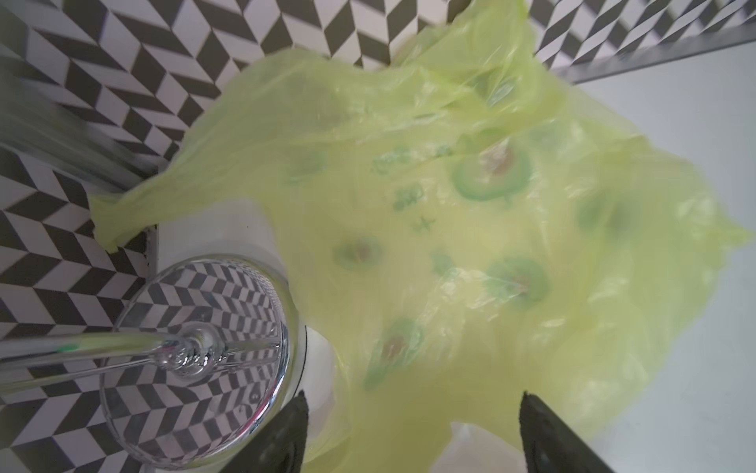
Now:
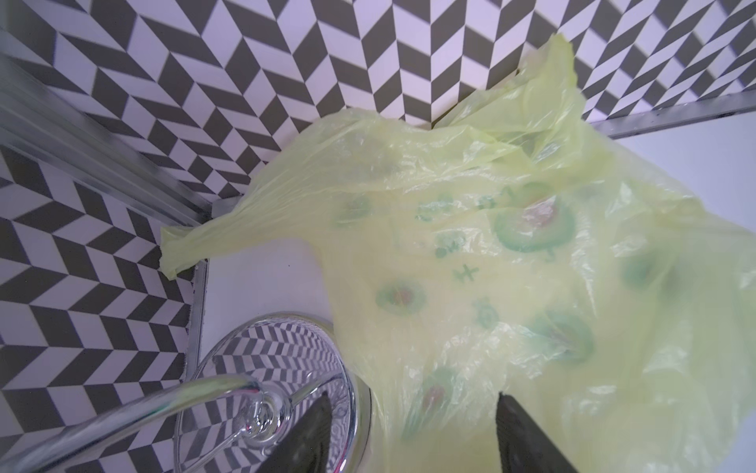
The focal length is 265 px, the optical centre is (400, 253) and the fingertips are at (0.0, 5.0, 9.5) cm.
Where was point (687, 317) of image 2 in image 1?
[630, 248]
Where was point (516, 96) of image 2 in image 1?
[466, 31]
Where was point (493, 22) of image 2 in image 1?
out of view
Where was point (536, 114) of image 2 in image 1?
[485, 50]
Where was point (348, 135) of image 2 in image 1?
[288, 79]
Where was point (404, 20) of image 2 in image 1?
out of view
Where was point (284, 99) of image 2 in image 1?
[222, 36]
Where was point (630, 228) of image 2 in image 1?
[581, 169]
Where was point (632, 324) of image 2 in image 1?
[581, 261]
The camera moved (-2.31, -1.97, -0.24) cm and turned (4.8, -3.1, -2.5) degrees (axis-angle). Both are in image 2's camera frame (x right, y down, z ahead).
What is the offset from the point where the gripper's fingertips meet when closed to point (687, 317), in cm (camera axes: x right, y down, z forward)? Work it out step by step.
Match in image 1: (630, 248)
Lens distortion: small, but non-square pixels can throw off triangulation
Estimated depth ≈ 18.7 cm
Right of the camera ≈ 20.3 cm
Down from the camera ≈ 4.1 cm
Offset = (right, down, depth) − fingertips = (20.3, 4.1, 18.7) − (0.0, 5.0, 9.5) = (20.3, -0.9, 9.2) cm
Between the fingers? no
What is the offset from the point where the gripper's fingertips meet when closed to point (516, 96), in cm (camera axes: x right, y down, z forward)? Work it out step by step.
Match in image 1: (466, 31)
Lens distortion: small, but non-square pixels can throw off triangulation
Estimated depth ≈ 21.8 cm
Right of the camera ≈ 9.5 cm
Down from the camera ≈ -12.2 cm
Offset = (right, down, depth) − fingertips = (9.5, -12.2, 21.8) − (0.0, 5.0, 9.5) = (9.5, -17.2, 12.3) cm
Between the fingers? no
